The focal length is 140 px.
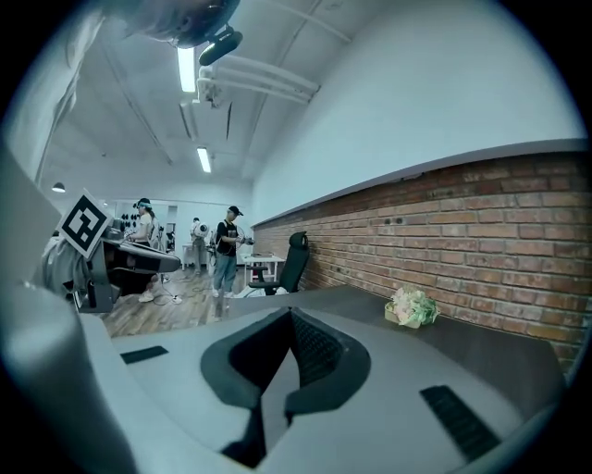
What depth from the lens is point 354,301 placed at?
0.669 metres

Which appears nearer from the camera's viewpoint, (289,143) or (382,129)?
(382,129)

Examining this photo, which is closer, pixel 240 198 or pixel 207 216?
pixel 207 216

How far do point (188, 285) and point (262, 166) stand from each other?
335.6cm

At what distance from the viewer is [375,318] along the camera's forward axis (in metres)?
0.491

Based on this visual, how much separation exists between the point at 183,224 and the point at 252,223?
216.2 centimetres

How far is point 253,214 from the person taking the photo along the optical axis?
4.068 metres

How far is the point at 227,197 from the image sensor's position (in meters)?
4.173

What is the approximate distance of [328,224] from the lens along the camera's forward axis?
120.9 centimetres

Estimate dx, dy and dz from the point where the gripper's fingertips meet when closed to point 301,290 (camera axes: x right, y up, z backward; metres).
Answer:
(0.091, -0.548, -1.461)

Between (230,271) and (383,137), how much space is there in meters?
2.548

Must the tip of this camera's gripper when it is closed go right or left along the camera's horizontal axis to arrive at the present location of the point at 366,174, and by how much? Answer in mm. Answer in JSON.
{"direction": "right", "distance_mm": 425}

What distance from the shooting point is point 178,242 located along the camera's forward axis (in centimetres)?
356.4

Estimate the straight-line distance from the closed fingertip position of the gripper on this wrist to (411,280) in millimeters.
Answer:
782

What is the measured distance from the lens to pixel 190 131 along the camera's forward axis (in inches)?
70.99

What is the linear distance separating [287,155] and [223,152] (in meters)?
2.331

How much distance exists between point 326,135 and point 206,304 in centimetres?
258.3

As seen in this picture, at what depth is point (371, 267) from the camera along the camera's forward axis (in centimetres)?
80.5

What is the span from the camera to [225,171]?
4083 mm

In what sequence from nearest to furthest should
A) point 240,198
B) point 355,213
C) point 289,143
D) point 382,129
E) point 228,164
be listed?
1. point 382,129
2. point 355,213
3. point 289,143
4. point 228,164
5. point 240,198

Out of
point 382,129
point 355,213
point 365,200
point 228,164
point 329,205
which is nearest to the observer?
point 382,129

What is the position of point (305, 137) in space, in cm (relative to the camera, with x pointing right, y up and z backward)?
(13.5, 115.0, -138.5)

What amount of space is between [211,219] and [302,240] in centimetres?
383.3

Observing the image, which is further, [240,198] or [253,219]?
[240,198]

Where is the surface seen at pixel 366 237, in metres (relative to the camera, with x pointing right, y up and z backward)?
(0.477, 0.007, -0.853)

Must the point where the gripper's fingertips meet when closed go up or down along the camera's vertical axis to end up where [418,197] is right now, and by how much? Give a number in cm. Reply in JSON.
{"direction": "up", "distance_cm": 26.1}

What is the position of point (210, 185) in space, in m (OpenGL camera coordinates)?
(-2.667, 1.696, -3.933)
